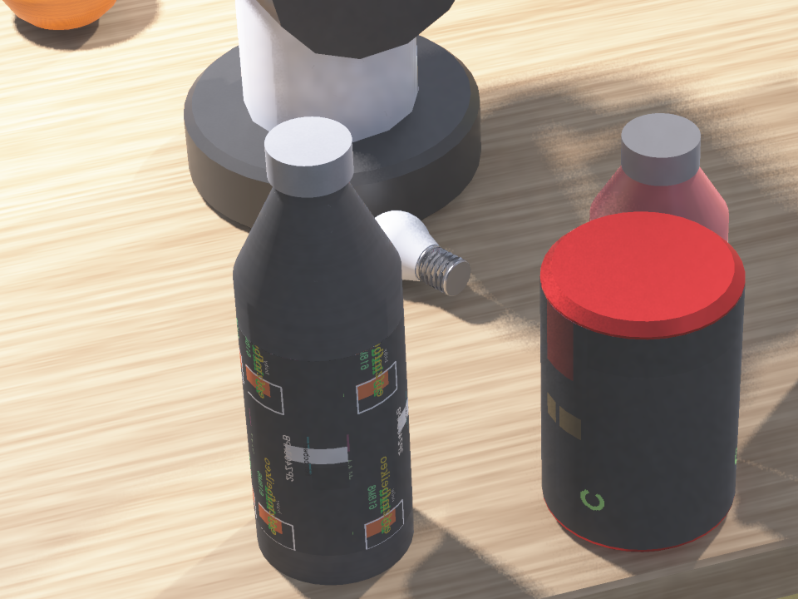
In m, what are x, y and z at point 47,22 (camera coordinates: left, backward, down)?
(0.169, -1.322, -0.133)

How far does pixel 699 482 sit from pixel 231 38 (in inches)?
16.47

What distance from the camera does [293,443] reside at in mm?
986

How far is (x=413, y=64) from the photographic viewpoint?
120.7cm

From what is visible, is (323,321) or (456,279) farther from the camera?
(456,279)

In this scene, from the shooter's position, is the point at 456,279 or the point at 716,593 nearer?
the point at 716,593

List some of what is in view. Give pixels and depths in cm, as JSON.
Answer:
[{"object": "can", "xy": [640, 379], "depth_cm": 97.7}]

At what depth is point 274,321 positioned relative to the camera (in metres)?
0.954

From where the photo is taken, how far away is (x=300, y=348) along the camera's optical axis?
3.141 ft

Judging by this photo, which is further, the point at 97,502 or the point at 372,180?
the point at 372,180

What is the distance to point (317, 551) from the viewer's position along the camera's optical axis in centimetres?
101.5

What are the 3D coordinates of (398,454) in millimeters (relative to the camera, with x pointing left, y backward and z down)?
(0, -1006, 57)

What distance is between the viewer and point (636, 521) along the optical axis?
1018mm

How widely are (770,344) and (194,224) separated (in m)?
0.261

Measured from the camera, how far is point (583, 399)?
0.993m

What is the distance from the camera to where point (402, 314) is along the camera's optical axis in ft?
3.215

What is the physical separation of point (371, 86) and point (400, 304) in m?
0.230

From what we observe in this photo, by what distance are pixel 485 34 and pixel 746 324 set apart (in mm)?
253
